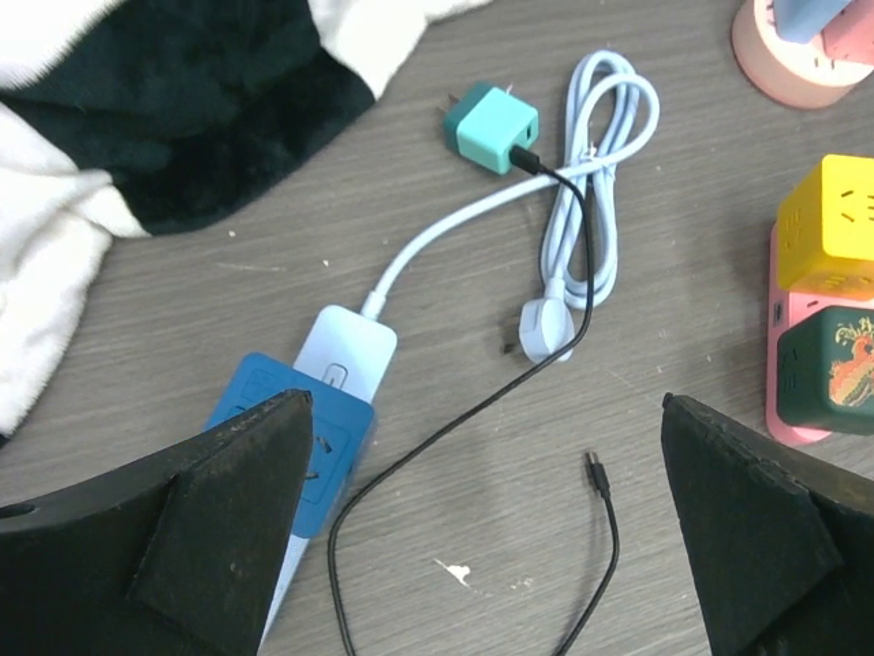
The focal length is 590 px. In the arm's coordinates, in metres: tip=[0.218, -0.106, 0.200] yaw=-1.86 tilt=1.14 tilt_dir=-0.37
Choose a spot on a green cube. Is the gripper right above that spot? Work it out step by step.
Green cube: pixel (855, 354)
Spot straight below the gripper: (434, 451)
Gap right in the picture ≈ 0.198 m
Gap up in the picture ≈ 0.041 m
Picture right, in the arm's axes = (cos(yaw), sin(yaw)) = (cos(-1.86), sin(-1.86)) = (-0.285, -0.958)
Picture up, in the arm's axes = (-sin(yaw), cos(yaw)) = (0.958, -0.285)
Move = gap right × picture right + gap up × picture up = 0.198 × (-0.285, -0.958) + 0.041 × (0.958, -0.285) = (-0.017, -0.201) m
Target = tip + move = (0.218, -0.106) + (-0.017, -0.201) = (0.201, -0.307) m
Length of the move = √((-0.017)² + (-0.201)²) = 0.202 m
Lined up (within 0.02 m)? 0.202 ≥ 0.02, so no
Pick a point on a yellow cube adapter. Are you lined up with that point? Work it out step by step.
Yellow cube adapter: pixel (855, 245)
Spot straight below the gripper: (434, 451)
Gap right in the picture ≈ 0.207 m
Gap up in the picture ≈ 0.099 m
Picture right, in the arm's axes = (cos(yaw), sin(yaw)) = (cos(-1.86), sin(-1.86)) = (-0.285, -0.958)
Picture up, in the arm's axes = (-sin(yaw), cos(yaw)) = (0.958, -0.285)
Move = gap right × picture right + gap up × picture up = 0.207 × (-0.285, -0.958) + 0.099 × (0.958, -0.285) = (0.036, -0.227) m
Target = tip + move = (0.218, -0.106) + (0.036, -0.227) = (0.254, -0.333) m
Length of the move = √(0.036² + (-0.227)²) = 0.230 m
Lined up (within 0.02 m)? 0.230 ≥ 0.02, so no
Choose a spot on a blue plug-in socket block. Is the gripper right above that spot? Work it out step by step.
Blue plug-in socket block: pixel (340, 413)
Spot straight below the gripper: (434, 451)
Gap right in the picture ≈ -0.045 m
Gap up in the picture ≈ 0.010 m
Picture right, in the arm's axes = (cos(yaw), sin(yaw)) = (cos(-1.86), sin(-1.86)) = (-0.285, -0.958)
Picture up, in the arm's axes = (-sin(yaw), cos(yaw)) = (0.958, -0.285)
Move = gap right × picture right + gap up × picture up = -0.045 × (-0.285, -0.958) + 0.010 × (0.958, -0.285) = (0.022, 0.040) m
Target = tip + move = (0.218, -0.106) + (0.022, 0.040) = (0.240, -0.066) m
Length of the move = √(0.022² + 0.040²) = 0.046 m
Lined up (within 0.02 m)? 0.046 ≥ 0.02, so no
